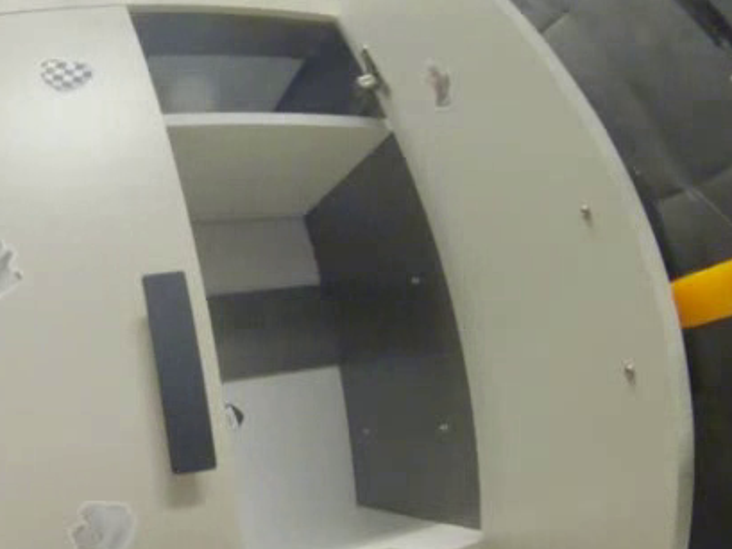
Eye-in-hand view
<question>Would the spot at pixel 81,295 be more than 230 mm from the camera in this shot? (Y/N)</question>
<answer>Y.</answer>
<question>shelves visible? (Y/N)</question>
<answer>Y.</answer>
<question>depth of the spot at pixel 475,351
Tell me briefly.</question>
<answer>About 538 mm.</answer>
